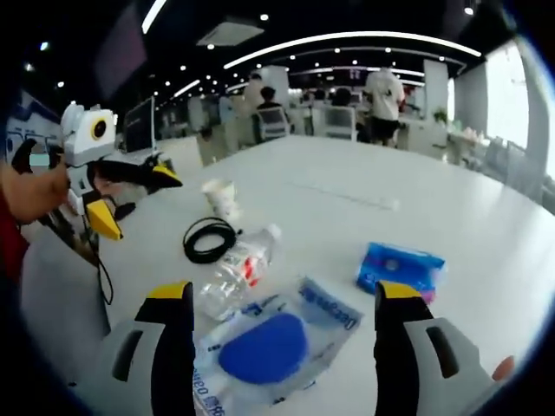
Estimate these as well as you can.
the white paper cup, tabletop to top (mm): 77
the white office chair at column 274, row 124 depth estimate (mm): 2750
